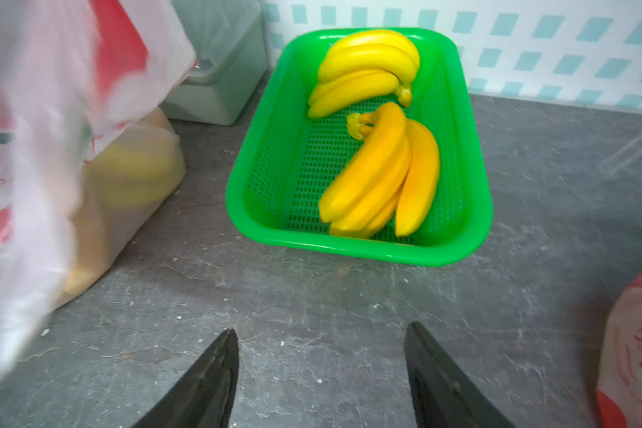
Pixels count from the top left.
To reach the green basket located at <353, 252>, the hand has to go right.
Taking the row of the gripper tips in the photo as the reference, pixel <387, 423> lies below it.
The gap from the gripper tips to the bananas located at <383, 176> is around 215 mm.
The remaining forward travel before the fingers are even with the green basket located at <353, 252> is 125 mm.
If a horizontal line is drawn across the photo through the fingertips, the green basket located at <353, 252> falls above it.
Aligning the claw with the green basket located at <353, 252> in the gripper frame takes 31 mm to the right and 46 mm down.
